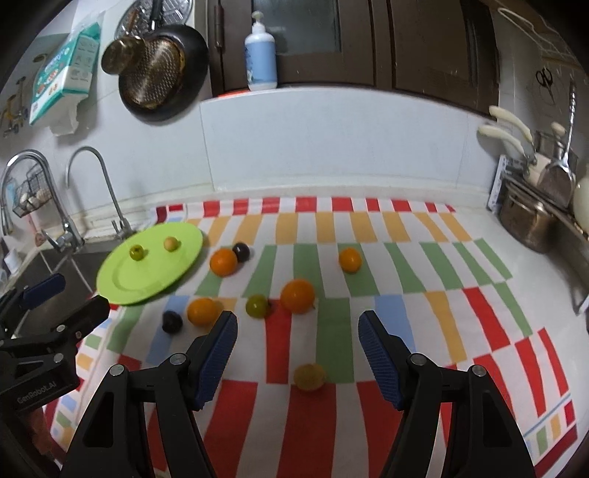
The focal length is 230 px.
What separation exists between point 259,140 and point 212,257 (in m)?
0.262

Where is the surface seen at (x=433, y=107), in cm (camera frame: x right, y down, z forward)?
(28.8, -31.2, 34.6)

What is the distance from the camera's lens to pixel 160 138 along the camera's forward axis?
1.280ft

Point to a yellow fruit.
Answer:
[309, 376]

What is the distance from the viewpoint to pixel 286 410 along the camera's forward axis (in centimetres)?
16.8

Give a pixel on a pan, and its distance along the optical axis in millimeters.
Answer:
(162, 81), 278 millimeters

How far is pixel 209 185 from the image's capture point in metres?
0.471

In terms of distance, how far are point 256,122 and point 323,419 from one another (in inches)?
18.72

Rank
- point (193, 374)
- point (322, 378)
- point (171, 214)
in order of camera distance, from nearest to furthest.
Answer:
point (193, 374) → point (322, 378) → point (171, 214)

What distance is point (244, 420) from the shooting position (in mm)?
159

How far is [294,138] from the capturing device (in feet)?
1.351

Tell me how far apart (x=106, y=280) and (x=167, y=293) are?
14.4cm

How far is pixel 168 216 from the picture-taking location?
0.478m

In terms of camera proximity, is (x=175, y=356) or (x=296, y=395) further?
(x=296, y=395)

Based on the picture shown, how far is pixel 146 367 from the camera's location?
193 mm

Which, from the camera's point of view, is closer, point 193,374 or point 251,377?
point 193,374

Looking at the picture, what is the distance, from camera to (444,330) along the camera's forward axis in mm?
217

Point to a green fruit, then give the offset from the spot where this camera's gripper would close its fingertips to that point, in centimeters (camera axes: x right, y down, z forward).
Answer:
(257, 305), offset (-4.6, 2.2, 11.5)

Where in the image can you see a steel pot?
(526,224)

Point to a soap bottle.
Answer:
(260, 55)

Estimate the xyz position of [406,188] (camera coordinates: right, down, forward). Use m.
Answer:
(0.244, -0.146, 0.454)

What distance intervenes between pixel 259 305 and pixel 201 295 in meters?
0.097

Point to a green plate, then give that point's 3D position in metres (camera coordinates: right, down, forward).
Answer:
(122, 272), at (-0.318, 0.035, 0.319)
